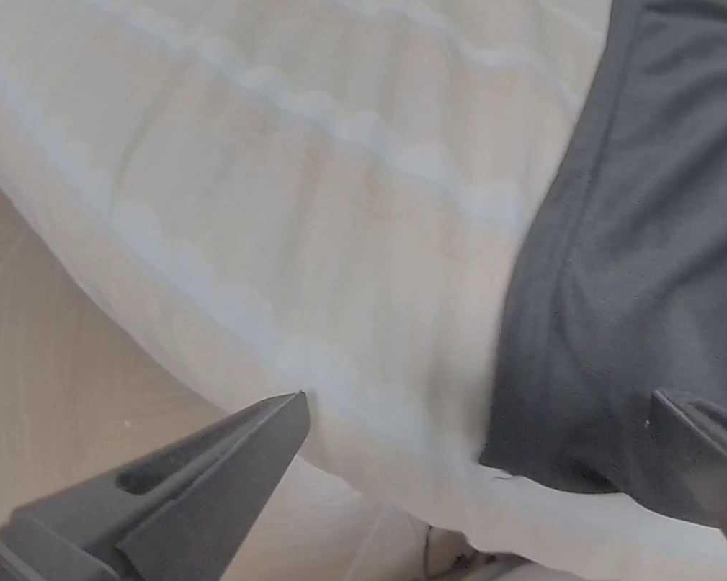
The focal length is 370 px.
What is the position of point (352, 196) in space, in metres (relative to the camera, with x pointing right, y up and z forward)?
(-0.004, 0.031, 0.126)

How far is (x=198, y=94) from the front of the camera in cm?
14.3

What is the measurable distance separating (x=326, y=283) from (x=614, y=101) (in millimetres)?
149

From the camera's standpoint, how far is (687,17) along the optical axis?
0.154 metres

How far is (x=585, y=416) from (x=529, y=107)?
0.124 m

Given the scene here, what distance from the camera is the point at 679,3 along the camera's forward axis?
0.159 metres

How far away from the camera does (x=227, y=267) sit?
0.125 meters

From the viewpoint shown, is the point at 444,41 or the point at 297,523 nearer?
the point at 444,41

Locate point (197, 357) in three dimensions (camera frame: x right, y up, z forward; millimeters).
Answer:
(-59, -25, 136)

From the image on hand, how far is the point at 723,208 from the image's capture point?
0.358ft

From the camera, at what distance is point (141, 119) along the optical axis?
0.141 m

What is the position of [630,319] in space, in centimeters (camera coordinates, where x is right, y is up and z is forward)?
(8.6, -1.3, 10.3)

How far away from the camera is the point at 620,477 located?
0.333 ft

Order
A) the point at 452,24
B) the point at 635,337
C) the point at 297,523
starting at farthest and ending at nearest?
the point at 297,523, the point at 452,24, the point at 635,337

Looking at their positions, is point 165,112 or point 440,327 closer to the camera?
point 440,327

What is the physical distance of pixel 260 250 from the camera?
0.125m

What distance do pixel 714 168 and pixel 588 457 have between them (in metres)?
0.142

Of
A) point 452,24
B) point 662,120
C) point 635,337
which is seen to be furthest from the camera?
point 452,24

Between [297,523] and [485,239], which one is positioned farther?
[297,523]

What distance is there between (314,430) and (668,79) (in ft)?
0.767

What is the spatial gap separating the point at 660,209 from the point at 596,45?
4.53 inches

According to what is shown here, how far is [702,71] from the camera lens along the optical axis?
13.5cm

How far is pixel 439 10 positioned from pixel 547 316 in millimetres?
161
